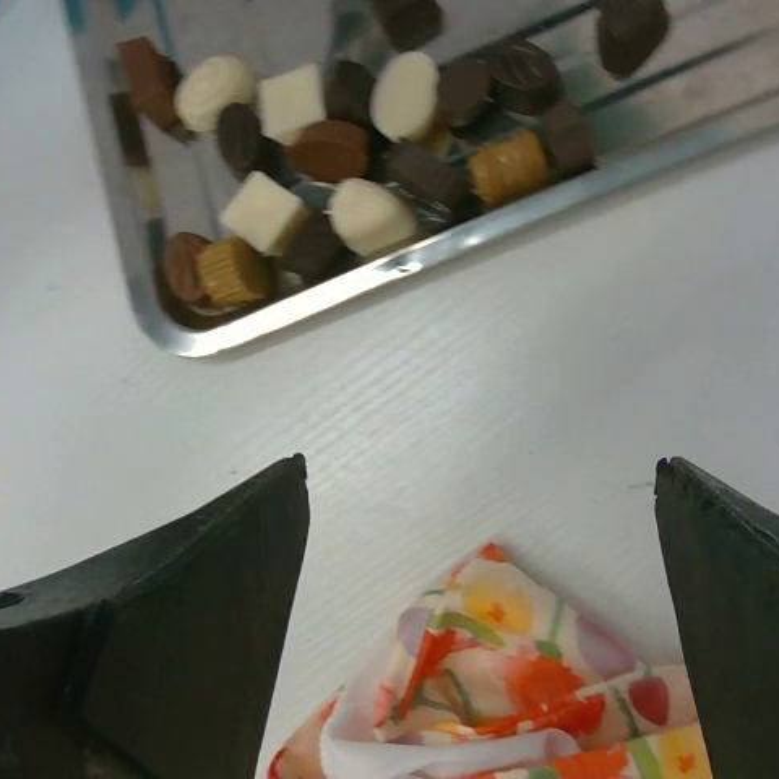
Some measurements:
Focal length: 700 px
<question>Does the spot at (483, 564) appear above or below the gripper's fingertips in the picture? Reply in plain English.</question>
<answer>In the picture, the spot at (483, 564) is below the gripper's fingertips.</answer>
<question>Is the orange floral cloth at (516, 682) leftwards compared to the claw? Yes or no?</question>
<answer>No</answer>
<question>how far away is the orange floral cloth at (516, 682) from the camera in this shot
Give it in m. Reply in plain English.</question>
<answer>0.247 meters from the camera.</answer>
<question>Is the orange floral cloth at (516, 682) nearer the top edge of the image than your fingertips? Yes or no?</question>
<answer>No.</answer>
